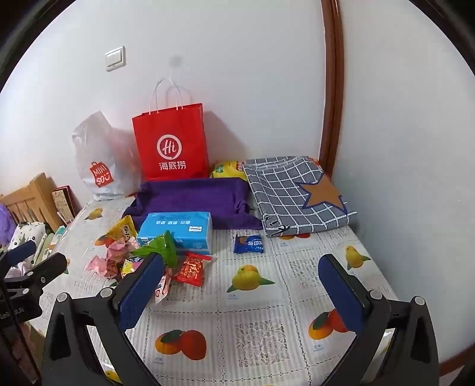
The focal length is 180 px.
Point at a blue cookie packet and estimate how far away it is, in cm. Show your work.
Position in the image: (245, 244)
Endpoints: (234, 244), (262, 244)
Size in the image = 262 - 234 = 28 px
Actual size: about 5.9 cm
Distance from the camera = focal length * actual size / size in the image = 180 * 5.9 / 28 = 37.9 cm
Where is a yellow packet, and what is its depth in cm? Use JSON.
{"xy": [124, 228], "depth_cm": 37.8}
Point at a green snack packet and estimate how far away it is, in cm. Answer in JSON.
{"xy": [162, 244], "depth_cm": 31.0}
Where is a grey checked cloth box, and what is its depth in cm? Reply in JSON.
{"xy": [286, 185], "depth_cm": 55.6}
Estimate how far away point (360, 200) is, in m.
0.520
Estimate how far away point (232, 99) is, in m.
0.563
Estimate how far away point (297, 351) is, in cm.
19.7
